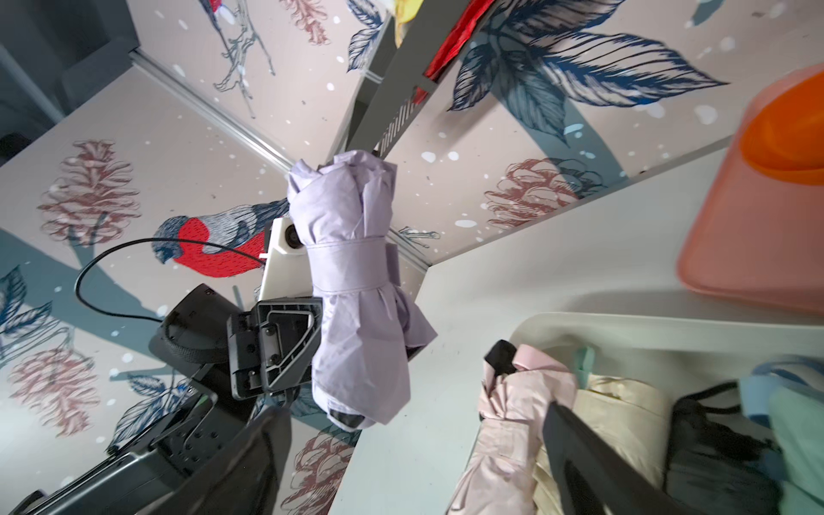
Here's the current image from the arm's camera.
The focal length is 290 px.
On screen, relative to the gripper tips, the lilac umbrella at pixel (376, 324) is higher.
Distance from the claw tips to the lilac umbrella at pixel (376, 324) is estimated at 0.087m.
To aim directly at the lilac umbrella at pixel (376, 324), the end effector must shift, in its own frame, down.
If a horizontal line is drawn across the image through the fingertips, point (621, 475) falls below it.
